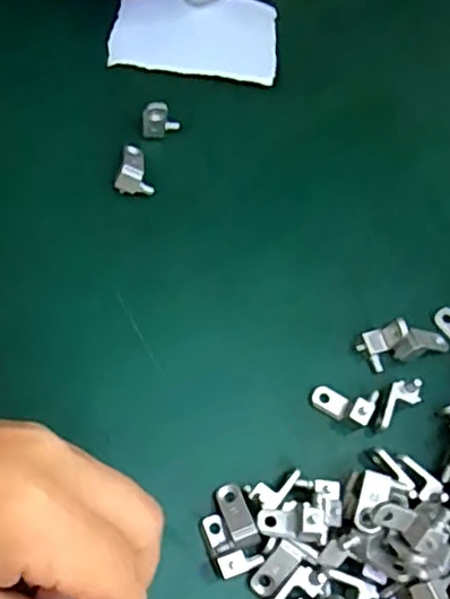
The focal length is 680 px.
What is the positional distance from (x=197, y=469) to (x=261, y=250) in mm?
103

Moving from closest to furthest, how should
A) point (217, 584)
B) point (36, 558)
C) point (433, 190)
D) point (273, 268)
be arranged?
point (36, 558) → point (217, 584) → point (273, 268) → point (433, 190)

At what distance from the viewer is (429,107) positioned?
14.14 inches

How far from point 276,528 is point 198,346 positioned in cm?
8.2

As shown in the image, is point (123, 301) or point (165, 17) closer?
point (123, 301)

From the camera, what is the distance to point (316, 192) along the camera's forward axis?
0.33 m

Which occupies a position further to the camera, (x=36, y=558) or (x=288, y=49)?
(x=288, y=49)

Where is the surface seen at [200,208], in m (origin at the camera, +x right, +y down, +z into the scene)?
(-0.012, -0.040, 0.313)

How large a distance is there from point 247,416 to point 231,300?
0.05 m

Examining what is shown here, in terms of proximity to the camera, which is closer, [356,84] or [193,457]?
[193,457]

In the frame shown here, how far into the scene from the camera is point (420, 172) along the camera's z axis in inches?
13.47

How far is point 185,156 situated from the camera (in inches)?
12.68

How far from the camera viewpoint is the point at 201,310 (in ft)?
0.97

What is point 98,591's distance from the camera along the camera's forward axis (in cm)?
19.1

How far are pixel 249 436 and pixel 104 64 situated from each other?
0.19 meters

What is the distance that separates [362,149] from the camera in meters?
0.34

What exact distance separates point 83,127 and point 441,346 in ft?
0.62

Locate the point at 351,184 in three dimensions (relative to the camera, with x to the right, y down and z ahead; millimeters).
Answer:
(57, -52, 331)

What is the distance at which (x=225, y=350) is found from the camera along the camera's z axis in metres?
0.29

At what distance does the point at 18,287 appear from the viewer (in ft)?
0.98

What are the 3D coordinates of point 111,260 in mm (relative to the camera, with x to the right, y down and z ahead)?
(-51, -17, 303)

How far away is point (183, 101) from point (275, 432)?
162mm

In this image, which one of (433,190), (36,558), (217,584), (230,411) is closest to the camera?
(36,558)
